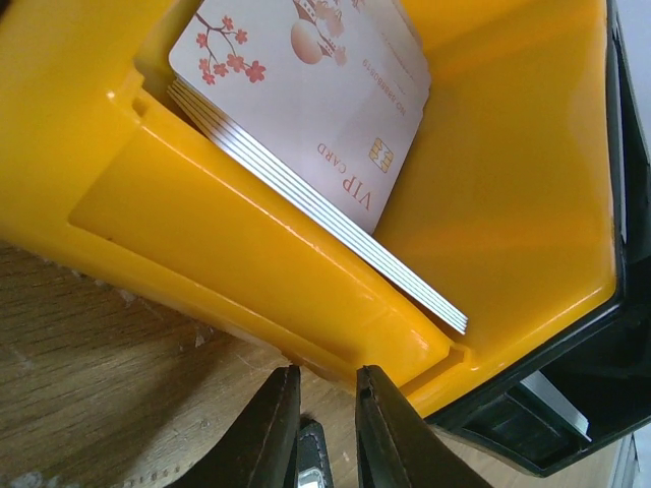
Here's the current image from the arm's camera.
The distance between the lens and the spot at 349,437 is 14 cm.
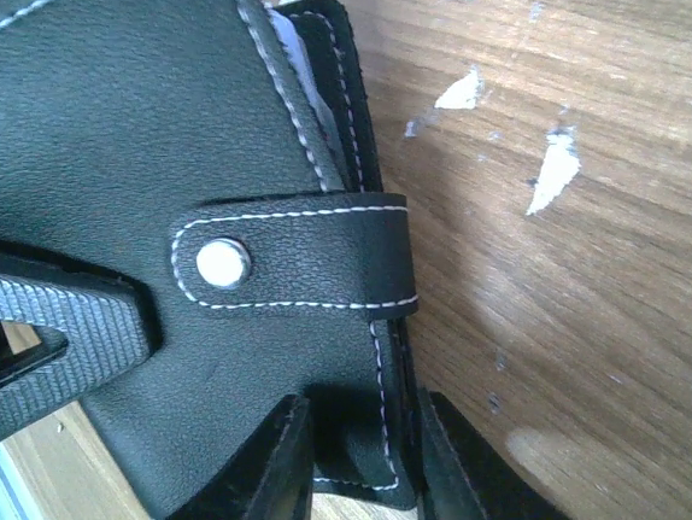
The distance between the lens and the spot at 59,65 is 8 cm.
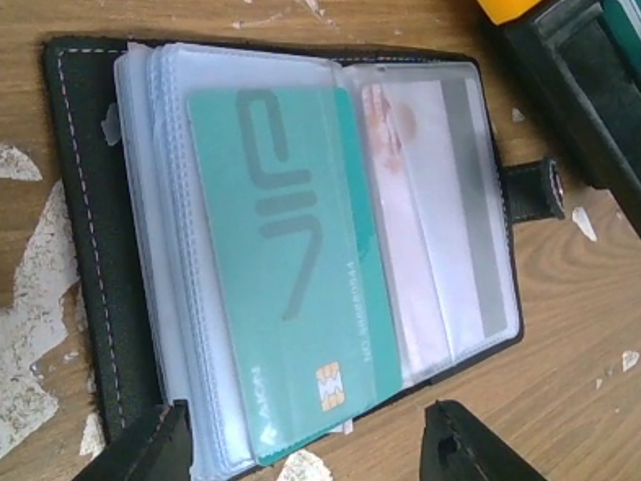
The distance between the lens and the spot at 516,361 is 24 cm.
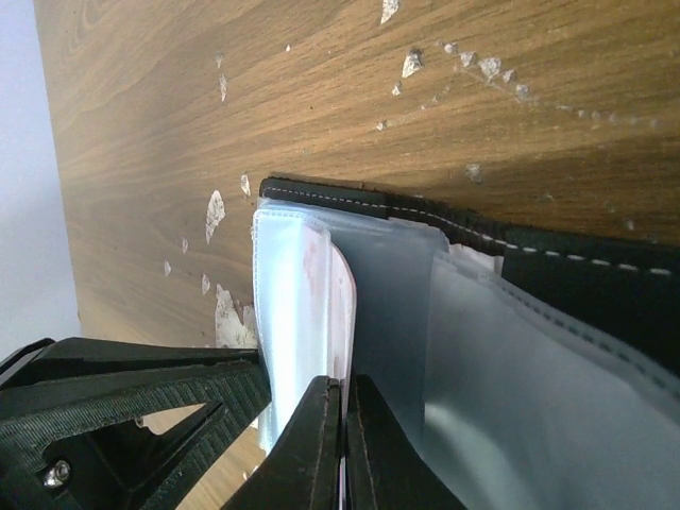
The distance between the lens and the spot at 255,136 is 14 cm.
